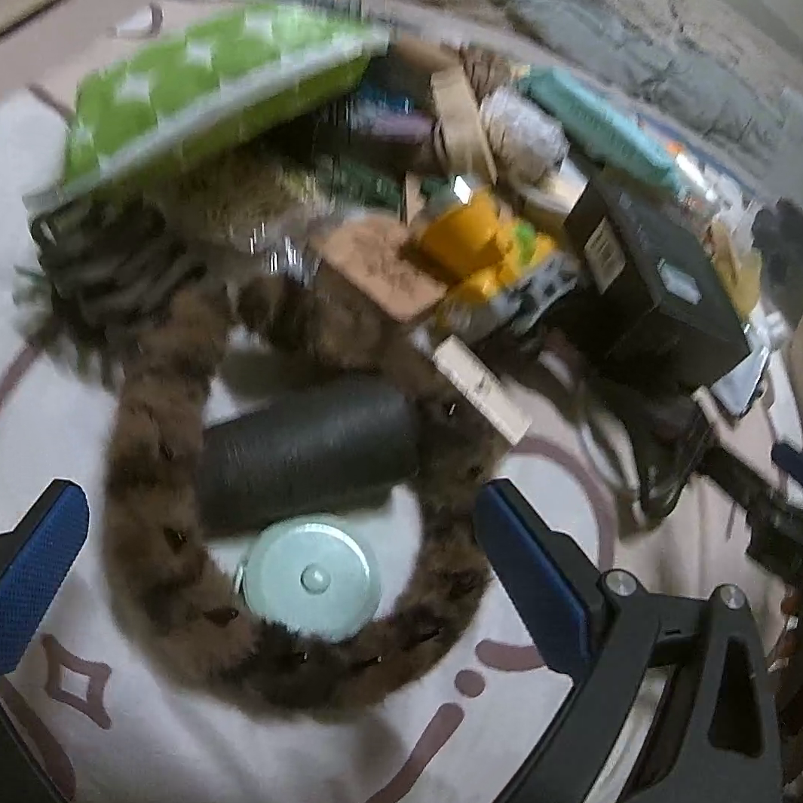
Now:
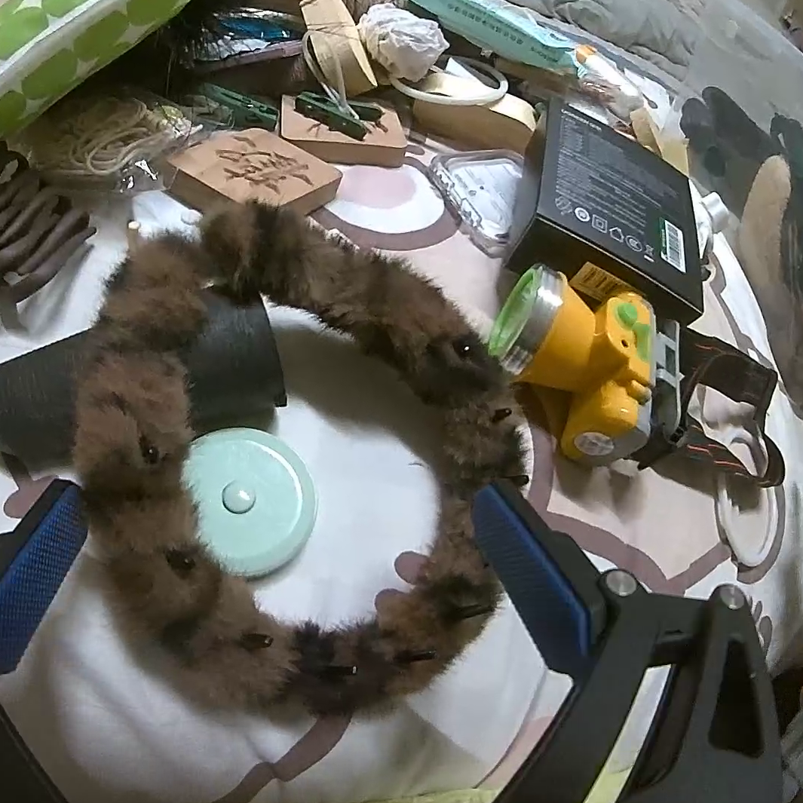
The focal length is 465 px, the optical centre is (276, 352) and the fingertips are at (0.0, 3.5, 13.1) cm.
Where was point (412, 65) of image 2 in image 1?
[532, 166]
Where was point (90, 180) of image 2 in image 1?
[232, 256]
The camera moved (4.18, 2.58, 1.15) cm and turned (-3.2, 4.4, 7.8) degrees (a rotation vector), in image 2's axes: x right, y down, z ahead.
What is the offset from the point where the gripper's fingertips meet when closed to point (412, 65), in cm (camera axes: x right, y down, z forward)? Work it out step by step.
In image 1: (532, 166)
Lens distortion: too large to triangulate
Estimated depth ~ 24.1 cm
Right of the camera ~ 8.5 cm
Down from the camera ~ -17.9 cm
Offset = (right, down, depth) - fingertips = (8.5, -17.9, 24.1) - (0.0, 3.5, 13.1) = (8.5, -21.4, 11.0) cm
Between the fingers? no
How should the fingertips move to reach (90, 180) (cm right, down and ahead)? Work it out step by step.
In image 1: (232, 256)
Lens distortion: too large to triangulate
Estimated depth ~ 18.7 cm
Right of the camera ~ -8.4 cm
Down from the camera ~ -7.7 cm
Offset = (right, down, depth) - fingertips = (-8.4, -7.7, 18.7) - (0.0, 3.5, 13.1) = (-8.4, -11.2, 5.6) cm
Between the fingers? no
